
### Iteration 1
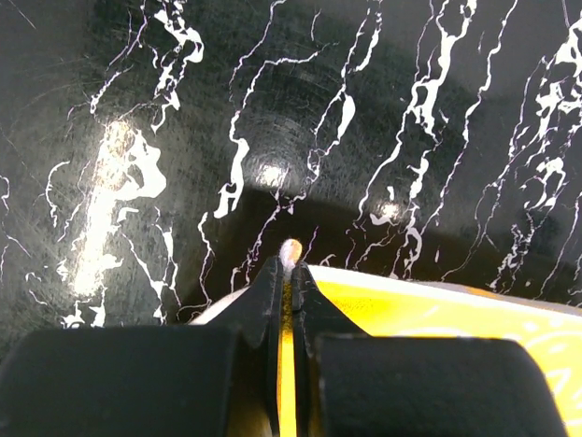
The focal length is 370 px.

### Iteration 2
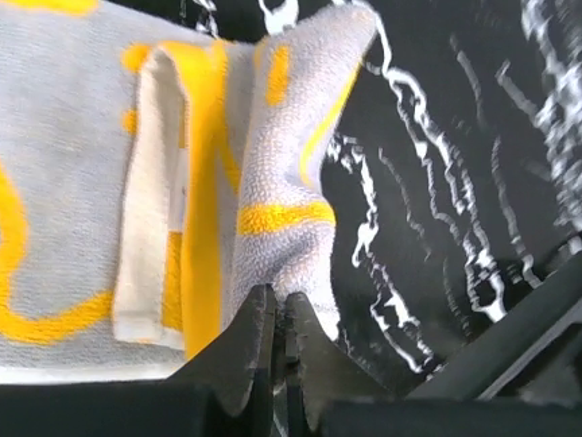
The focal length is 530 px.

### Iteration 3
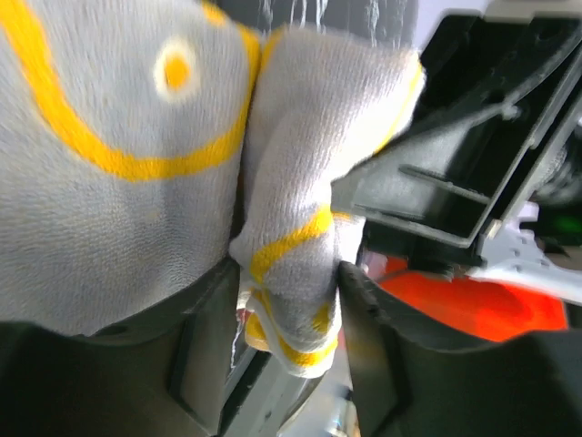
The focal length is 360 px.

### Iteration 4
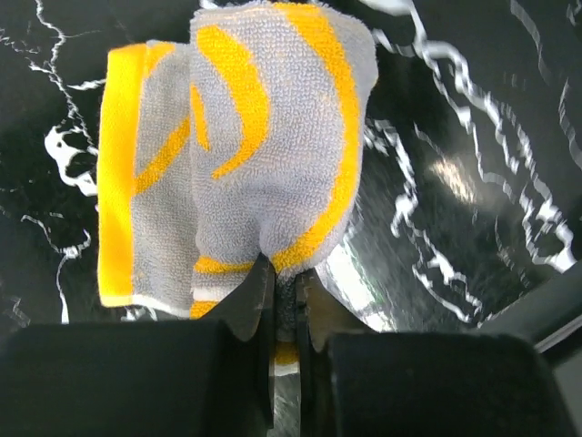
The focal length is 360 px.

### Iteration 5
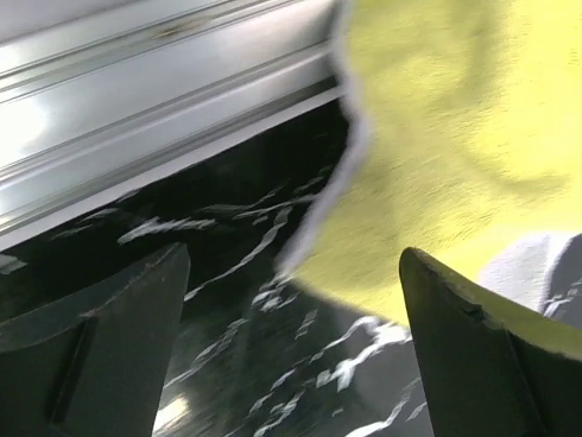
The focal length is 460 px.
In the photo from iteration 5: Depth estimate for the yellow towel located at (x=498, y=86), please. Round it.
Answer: 16 cm
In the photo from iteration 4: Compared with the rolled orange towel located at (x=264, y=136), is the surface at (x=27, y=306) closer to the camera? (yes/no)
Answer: no
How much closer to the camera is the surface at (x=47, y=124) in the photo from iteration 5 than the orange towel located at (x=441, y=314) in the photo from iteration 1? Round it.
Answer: 5 cm
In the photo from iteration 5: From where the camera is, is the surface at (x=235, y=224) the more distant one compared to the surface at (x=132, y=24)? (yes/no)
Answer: yes
